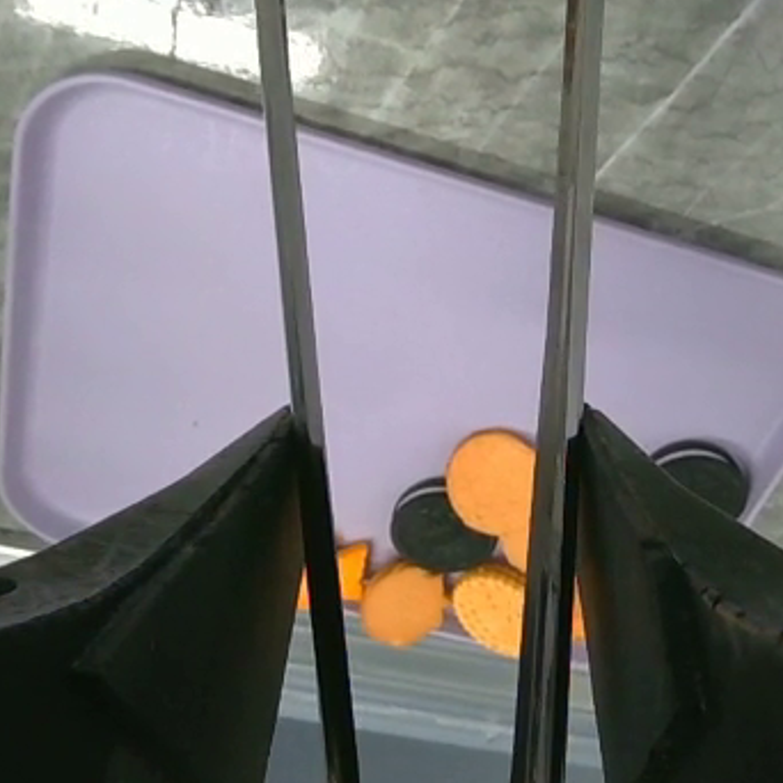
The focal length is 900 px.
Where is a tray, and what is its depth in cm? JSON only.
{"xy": [145, 353], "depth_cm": 35.2}
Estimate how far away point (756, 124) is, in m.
0.302
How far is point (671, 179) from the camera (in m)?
0.313
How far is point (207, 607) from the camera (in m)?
0.091
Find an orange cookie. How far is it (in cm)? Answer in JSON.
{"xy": [404, 596], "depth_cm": 39.7}
